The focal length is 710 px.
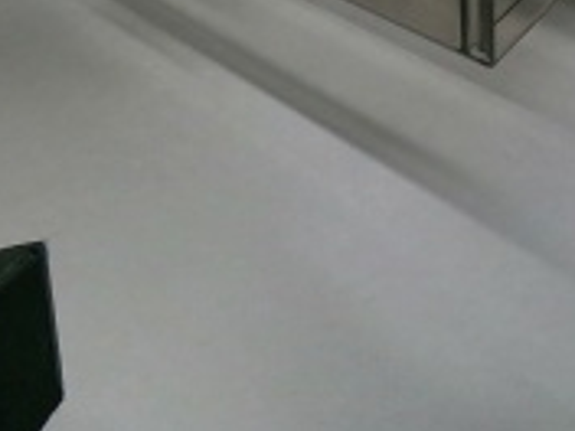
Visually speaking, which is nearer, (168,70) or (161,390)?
(161,390)

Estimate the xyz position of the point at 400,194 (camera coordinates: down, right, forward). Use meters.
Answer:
(-0.005, 0.027, 0.169)

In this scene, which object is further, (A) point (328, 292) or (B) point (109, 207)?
(B) point (109, 207)

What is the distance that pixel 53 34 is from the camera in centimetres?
23.0

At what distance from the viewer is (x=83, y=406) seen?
15.1 cm

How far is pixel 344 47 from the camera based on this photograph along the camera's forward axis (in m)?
0.204

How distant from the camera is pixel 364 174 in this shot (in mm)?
175

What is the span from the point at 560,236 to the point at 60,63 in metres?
0.154

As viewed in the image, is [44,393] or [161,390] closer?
[44,393]

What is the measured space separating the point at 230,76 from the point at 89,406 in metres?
0.099

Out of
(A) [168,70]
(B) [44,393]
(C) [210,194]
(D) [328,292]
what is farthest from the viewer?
(A) [168,70]

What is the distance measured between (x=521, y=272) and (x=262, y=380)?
0.060m

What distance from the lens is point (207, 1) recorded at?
0.227m

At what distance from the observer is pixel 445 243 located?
0.158 metres

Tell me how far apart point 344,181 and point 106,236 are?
0.060 m

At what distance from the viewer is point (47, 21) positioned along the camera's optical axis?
0.774 ft

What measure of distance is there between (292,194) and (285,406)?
54 mm

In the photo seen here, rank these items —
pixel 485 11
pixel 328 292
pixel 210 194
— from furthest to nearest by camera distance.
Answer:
pixel 210 194
pixel 328 292
pixel 485 11

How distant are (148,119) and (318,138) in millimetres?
49

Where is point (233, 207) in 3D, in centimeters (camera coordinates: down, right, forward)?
(-0.2, -1.3, 17.5)

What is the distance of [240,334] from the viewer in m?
0.154

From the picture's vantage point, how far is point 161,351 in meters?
0.155

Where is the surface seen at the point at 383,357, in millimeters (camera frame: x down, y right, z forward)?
(29, 20, 145)
